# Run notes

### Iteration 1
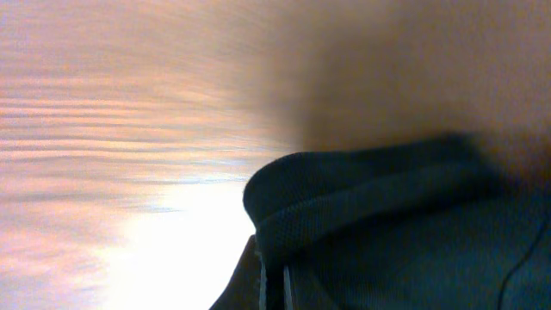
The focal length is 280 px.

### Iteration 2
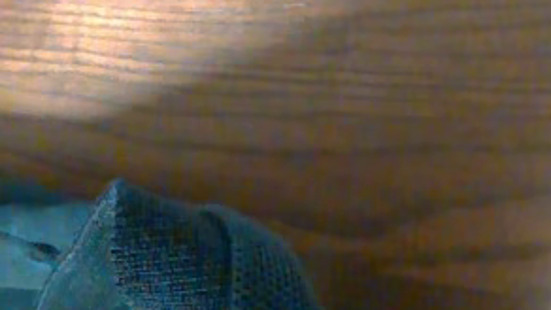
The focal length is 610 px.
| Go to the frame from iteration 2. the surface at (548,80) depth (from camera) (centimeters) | 25.0 |
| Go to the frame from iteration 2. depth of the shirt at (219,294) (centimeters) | 8.8 |
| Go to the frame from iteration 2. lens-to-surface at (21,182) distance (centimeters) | 34.2 |
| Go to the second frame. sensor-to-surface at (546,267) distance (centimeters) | 25.8 |
